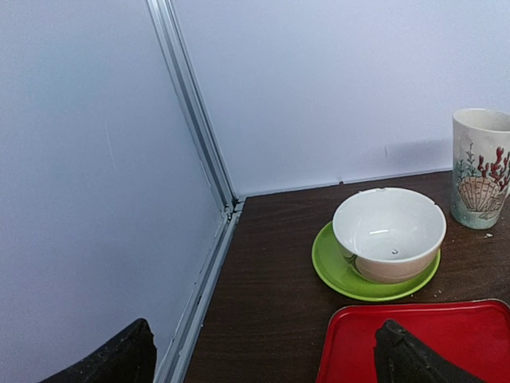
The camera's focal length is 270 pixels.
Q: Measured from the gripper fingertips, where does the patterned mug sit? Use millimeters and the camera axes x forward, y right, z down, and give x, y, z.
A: (117, 229, -126)
